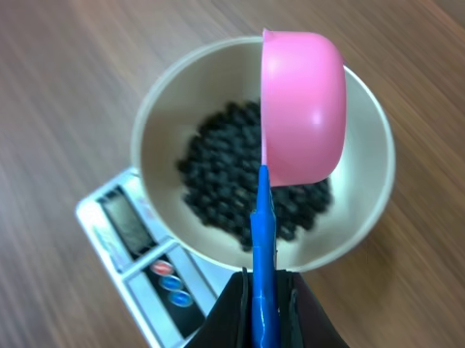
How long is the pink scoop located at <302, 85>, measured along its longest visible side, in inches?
roughly 2.7 inches
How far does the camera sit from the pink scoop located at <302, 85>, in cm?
roughly 12.4 centimetres
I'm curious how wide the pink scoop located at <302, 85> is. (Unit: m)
roughly 0.034 metres
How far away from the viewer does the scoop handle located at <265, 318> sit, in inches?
roughly 2.9 inches
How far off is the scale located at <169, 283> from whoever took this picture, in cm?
roughly 24.9 centimetres
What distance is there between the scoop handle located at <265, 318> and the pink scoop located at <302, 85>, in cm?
roughly 8.7 centimetres
